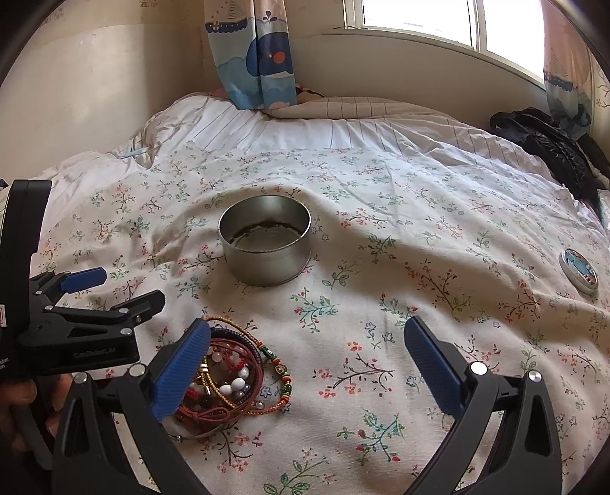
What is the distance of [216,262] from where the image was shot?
0.868 ft

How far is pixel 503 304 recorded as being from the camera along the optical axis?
0.585 feet

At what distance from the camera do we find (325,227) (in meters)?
0.275

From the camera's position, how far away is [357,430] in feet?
0.378

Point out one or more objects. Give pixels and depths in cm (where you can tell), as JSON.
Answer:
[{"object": "small round lid", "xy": [578, 271]}, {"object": "round silver tin", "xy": [265, 244], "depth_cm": 28.4}]

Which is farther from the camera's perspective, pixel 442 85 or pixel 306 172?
pixel 442 85

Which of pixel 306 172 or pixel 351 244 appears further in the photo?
pixel 306 172

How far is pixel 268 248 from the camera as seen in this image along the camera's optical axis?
280mm

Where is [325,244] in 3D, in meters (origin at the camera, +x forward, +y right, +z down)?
(0.278, 0.023, -0.013)

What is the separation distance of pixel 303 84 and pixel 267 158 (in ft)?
2.221

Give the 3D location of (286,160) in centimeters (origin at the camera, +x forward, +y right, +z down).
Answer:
(48.3, -4.3, -20.9)

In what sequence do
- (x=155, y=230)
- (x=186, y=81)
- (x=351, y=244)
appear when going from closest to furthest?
(x=351, y=244) → (x=155, y=230) → (x=186, y=81)

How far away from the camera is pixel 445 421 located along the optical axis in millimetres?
113

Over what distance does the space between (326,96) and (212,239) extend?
0.945 meters

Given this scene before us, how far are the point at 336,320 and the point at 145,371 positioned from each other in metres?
0.166

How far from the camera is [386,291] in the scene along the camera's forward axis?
0.225 m

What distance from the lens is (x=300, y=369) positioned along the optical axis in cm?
16.6

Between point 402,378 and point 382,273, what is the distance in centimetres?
11.8
